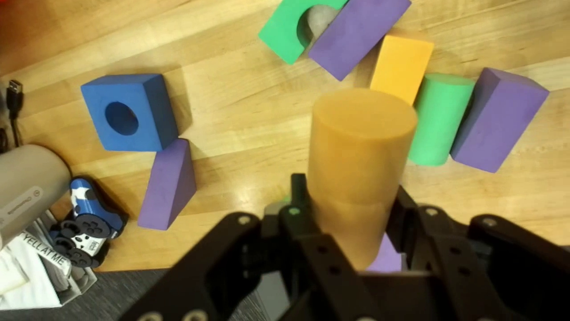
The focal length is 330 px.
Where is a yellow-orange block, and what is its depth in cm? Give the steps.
Location: (406, 48)
Edge pixels: (378, 55), (425, 71)
Span in pixels = sqrt((425 - 378)**2 + (71 - 55)**2) = 50 px
True span ~ 3.7 cm
Distance from the camera = focal length * true span / span in pixels = 330 * 3.7 / 50 = 24.4 cm
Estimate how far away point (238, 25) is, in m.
0.307
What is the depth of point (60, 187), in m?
0.439
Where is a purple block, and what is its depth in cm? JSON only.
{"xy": [509, 96], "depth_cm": 24.7}
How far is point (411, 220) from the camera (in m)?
0.131
